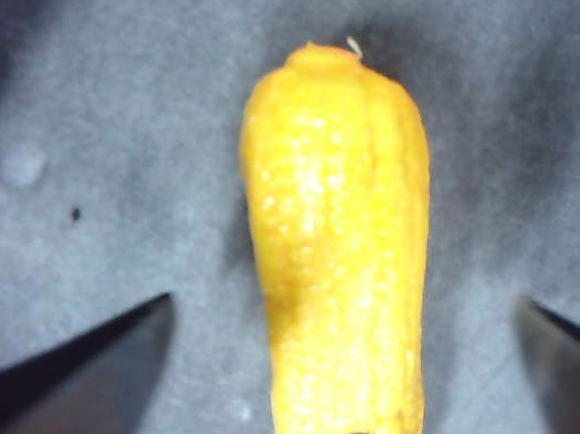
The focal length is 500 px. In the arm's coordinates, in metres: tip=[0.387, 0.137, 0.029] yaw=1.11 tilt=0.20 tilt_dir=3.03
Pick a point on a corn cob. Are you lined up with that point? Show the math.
Corn cob: pixel (340, 267)
Going straight down, the gripper lands at: (353, 306)
Offset right in the picture ≈ -0.001 m
Offset up in the picture ≈ 0.018 m
Picture right, in the arm's axes = (cos(yaw), sin(yaw)) = (cos(1.11), sin(1.11)) = (0.445, 0.896)
Picture up, in the arm's axes = (-sin(yaw), cos(yaw)) = (-0.896, 0.445)
Move = offset right × picture right + offset up × picture up = -0.001 × (0.445, 0.896) + 0.018 × (-0.896, 0.445) = (-0.017, 0.007) m
Target = tip + move = (0.387, 0.137) + (-0.017, 0.007) = (0.370, 0.144) m
Length of the move = √((-0.017)² + 0.007²) = 0.018 m
Lined up (within 0.02 m)? 0.018 < 0.02, so yes
